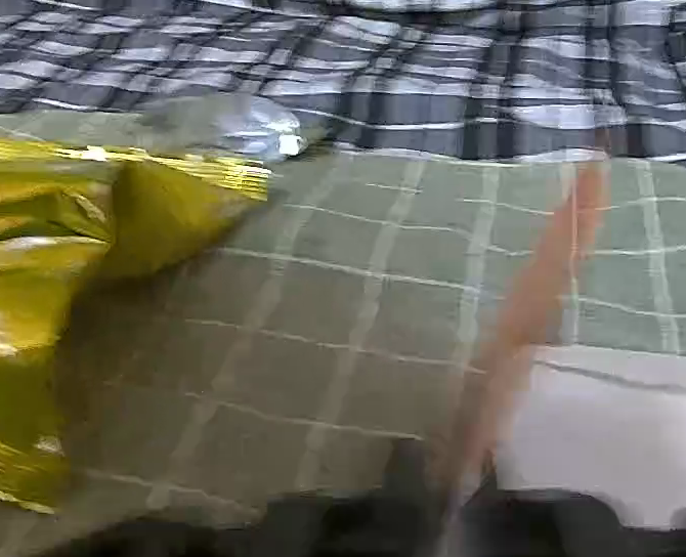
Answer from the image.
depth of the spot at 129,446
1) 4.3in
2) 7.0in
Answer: 2)
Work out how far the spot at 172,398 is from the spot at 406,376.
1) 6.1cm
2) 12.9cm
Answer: 1)
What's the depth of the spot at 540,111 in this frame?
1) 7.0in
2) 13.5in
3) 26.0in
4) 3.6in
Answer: 2)
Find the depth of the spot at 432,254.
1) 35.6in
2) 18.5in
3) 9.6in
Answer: 3)
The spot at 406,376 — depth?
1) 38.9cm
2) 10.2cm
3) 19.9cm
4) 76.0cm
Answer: 3)
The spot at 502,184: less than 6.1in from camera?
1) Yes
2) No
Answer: 2)
